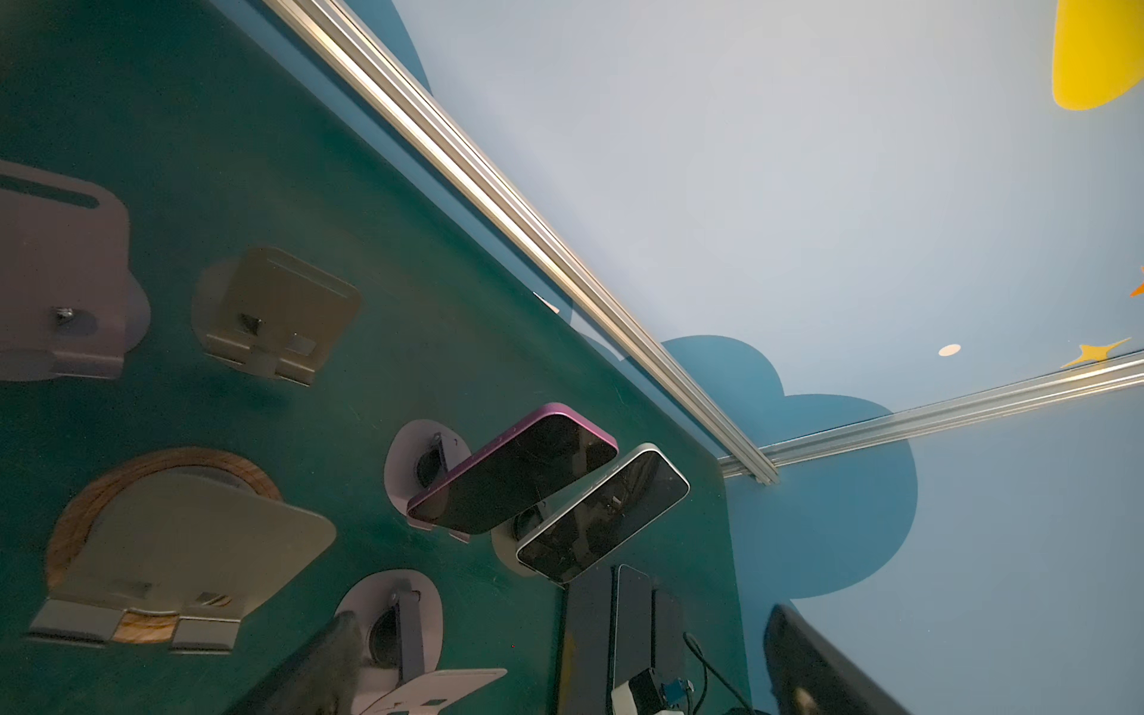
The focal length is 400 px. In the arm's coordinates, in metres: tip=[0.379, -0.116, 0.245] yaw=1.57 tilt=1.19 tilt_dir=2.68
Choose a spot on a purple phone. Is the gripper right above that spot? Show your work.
Purple phone: pixel (554, 445)
Where the gripper would land: (253, 641)
Gap right in the picture ≈ 0.084 m
Gap up in the picture ≈ 0.093 m
Picture right, in the arm's axes = (cos(yaw), sin(yaw)) = (cos(1.57), sin(1.57)) = (0.001, 1.000)
Picture up, in the arm's axes = (-sin(yaw), cos(yaw)) = (-1.000, 0.001)
Move = gap right · picture right + gap up · picture up = 0.084 · (0.001, 1.000) + 0.093 · (-1.000, 0.001) = (-0.093, 0.084) m
Target = tip + move = (0.379, -0.116) + (-0.093, 0.084) = (0.286, -0.032) m
Distance to move = √((-0.093)² + 0.084²) = 0.125 m
Lined up (within 0.02 m)? 0.125 ≥ 0.02, so no
